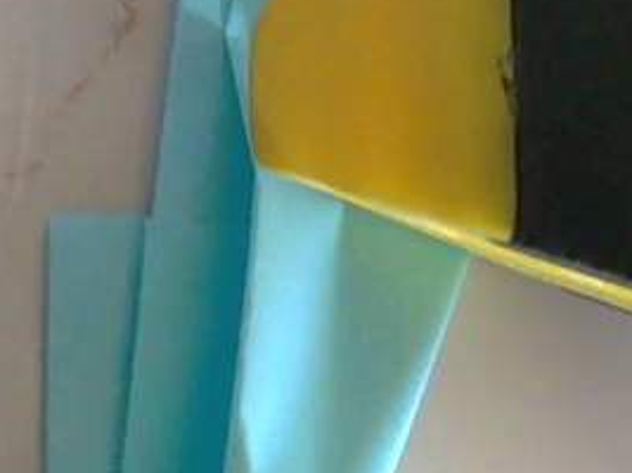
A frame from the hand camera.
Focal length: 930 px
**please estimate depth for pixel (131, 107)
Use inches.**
3.8 in.

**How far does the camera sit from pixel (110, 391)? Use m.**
It's 0.094 m away.

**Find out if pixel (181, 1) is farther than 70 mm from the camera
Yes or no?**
yes

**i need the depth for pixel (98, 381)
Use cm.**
9.4 cm or so.

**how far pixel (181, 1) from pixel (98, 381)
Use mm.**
41 mm or so.

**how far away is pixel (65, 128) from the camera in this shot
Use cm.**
Maybe 9.3 cm.

